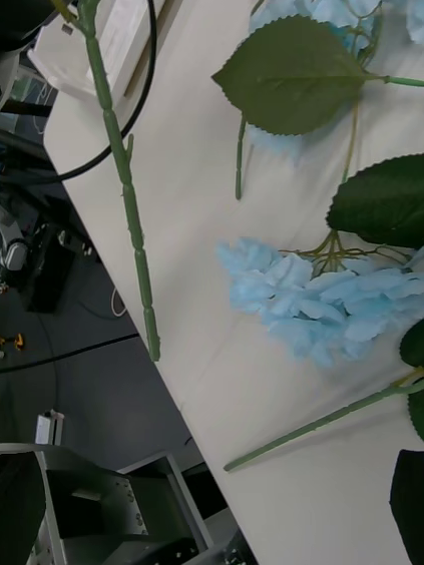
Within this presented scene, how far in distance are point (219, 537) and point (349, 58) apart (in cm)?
64.5

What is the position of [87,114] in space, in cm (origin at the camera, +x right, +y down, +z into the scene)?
(-26.1, -35.3, 81.0)

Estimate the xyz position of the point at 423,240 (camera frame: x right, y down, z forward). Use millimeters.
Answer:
(139, -28, 259)

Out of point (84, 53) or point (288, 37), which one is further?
point (84, 53)

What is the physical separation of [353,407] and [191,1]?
0.601 m

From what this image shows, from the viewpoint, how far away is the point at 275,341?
14.41 inches

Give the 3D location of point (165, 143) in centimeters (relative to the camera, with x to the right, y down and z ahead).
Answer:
(-6.7, -20.1, 56.1)

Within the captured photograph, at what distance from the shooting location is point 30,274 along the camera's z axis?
255.3 cm

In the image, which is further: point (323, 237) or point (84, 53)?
point (84, 53)

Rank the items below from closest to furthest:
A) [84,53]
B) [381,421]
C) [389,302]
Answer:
[389,302] → [381,421] → [84,53]

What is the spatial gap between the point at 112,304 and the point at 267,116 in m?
1.856

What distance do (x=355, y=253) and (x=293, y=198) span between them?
10.0cm

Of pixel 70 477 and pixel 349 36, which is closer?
pixel 349 36

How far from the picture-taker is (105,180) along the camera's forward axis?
0.692m

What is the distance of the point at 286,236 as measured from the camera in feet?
1.231

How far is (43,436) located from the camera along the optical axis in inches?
87.83

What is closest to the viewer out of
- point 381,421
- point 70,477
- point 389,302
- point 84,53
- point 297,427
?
point 389,302

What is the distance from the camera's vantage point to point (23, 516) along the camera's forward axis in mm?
93

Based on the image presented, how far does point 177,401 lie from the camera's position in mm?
458

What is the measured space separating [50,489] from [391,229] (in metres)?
0.496

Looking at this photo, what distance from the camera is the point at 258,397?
372mm

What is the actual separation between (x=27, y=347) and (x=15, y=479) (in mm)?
3118

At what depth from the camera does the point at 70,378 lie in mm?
2285
